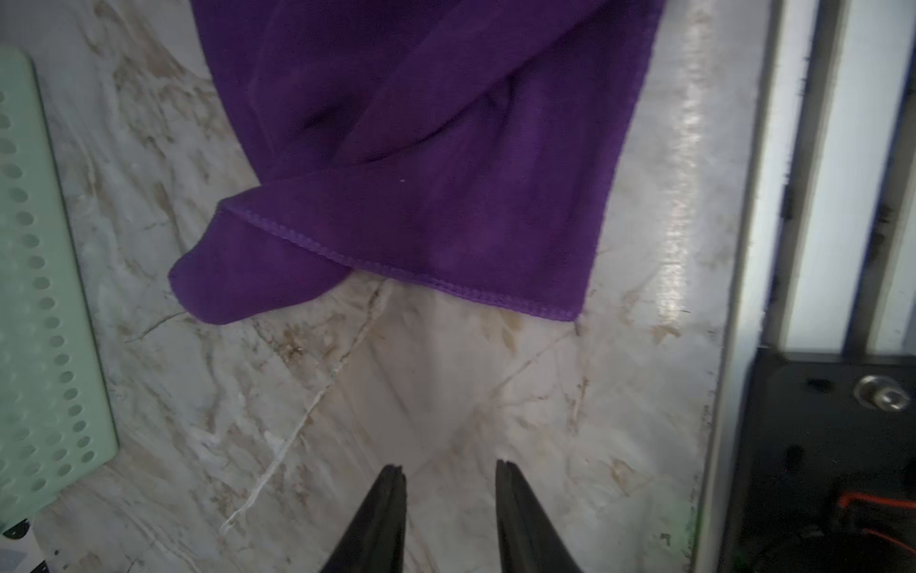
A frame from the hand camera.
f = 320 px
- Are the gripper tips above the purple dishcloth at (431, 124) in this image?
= No
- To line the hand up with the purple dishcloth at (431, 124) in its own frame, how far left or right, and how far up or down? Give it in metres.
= left 0.010; up 0.087
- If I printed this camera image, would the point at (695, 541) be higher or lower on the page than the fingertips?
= Lower
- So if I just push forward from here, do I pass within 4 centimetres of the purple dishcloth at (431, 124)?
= No
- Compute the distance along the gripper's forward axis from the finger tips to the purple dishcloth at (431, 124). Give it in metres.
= 0.104
